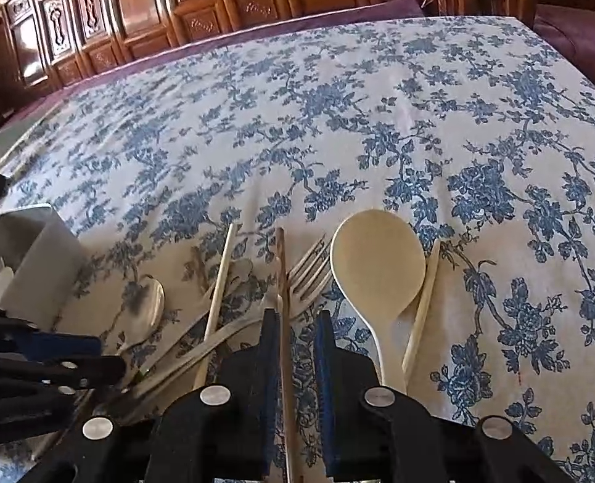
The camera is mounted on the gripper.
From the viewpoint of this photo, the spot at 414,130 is 312 mm away.
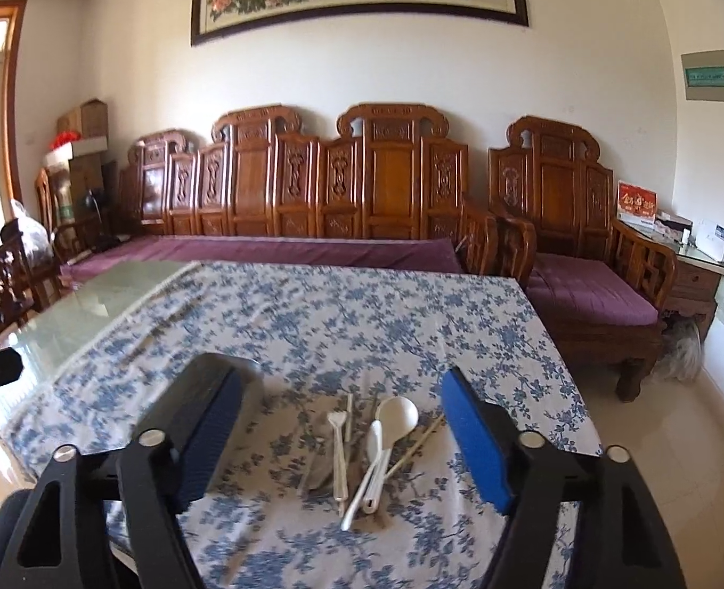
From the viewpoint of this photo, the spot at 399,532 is 284 mm away.
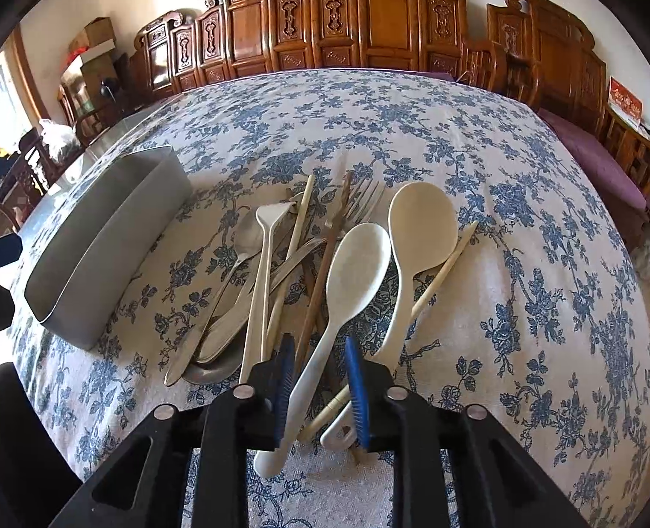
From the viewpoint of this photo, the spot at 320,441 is 106 mm away.
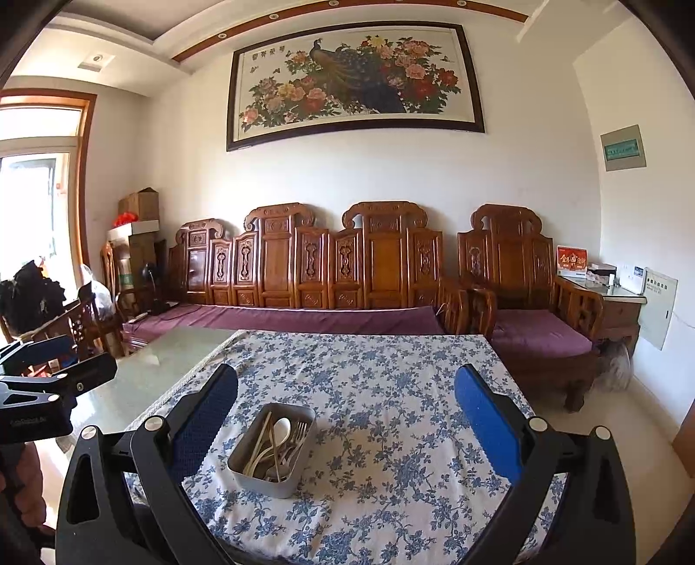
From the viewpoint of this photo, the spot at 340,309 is 1656 mm away.
